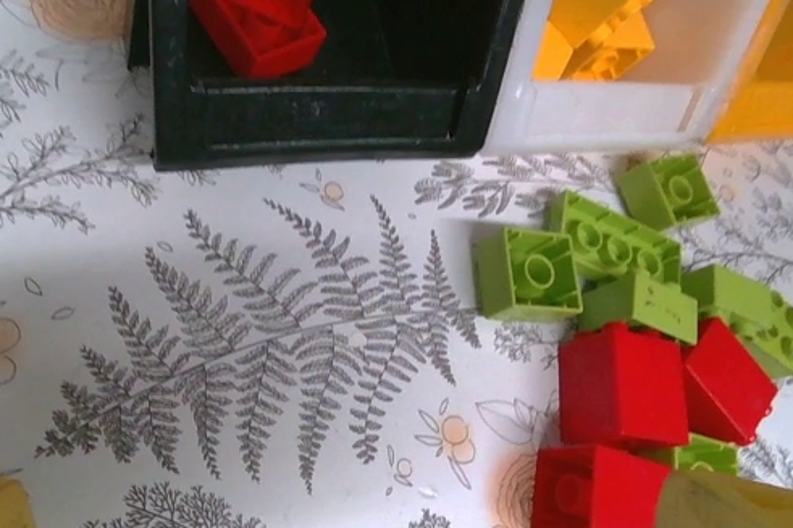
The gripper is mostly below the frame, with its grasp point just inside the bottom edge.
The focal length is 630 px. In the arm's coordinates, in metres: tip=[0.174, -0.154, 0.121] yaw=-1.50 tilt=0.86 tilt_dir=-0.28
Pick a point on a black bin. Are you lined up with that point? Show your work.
Black bin: pixel (417, 5)
Spot straight below the gripper: (208, 503)
Error right in the image: about 0.066 m
Error up in the image: about 0.183 m
Image right, in the arm's axes = (cos(yaw), sin(yaw)) = (cos(-1.50), sin(-1.50)) = (0.071, -0.997)
Image up, in the arm's axes = (-sin(yaw), cos(yaw)) = (0.997, 0.071)
Move = error right * image right + error up * image up = 0.066 * (0.071, -0.997) + 0.183 * (0.997, 0.071) = (0.187, -0.053) m
Goal = tip + move = (0.174, -0.154) + (0.187, -0.053) = (0.361, -0.207) m
Distance to move = sqrt(0.187^2 + (-0.053)^2) = 0.194 m
Lined up (within 0.02 m)? 0.194 >= 0.02, so no
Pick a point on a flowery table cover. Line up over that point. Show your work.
Flowery table cover: pixel (246, 393)
Spot straight below the gripper: (208, 503)
Error right in the image: about 0.010 m
Error up in the image: about 0.034 m
Image right, in the arm's axes = (cos(yaw), sin(yaw)) = (cos(-1.50), sin(-1.50)) = (0.071, -0.997)
Image up, in the arm's axes = (-sin(yaw), cos(yaw)) = (0.997, 0.071)
Move = error right * image right + error up * image up = 0.010 * (0.071, -0.997) + 0.034 * (0.997, 0.071) = (0.035, -0.008) m
Goal = tip + move = (0.174, -0.154) + (0.035, -0.008) = (0.209, -0.162) m
Distance to move = sqrt(0.035^2 + (-0.008)^2) = 0.036 m
Lined up already (within 0.02 m)? 0.036 >= 0.02, so no
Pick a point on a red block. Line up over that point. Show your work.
Red block: pixel (622, 385)
Spot straight below the gripper: (208, 503)
Error right in the image: about 0.138 m
Error up in the image: about 0.037 m
Image right, in the arm's axes = (cos(yaw), sin(yaw)) = (cos(-1.50), sin(-1.50)) = (0.071, -0.997)
Image up, in the arm's axes = (-sin(yaw), cos(yaw)) = (0.997, 0.071)
Move = error right * image right + error up * image up = 0.138 * (0.071, -0.997) + 0.037 * (0.997, 0.071) = (0.047, -0.135) m
Goal = tip + move = (0.174, -0.154) + (0.047, -0.135) = (0.221, -0.289) m
Distance to move = sqrt(0.047^2 + (-0.135)^2) = 0.143 m
Lined up already (within 0.02 m)? 0.143 >= 0.02, so no
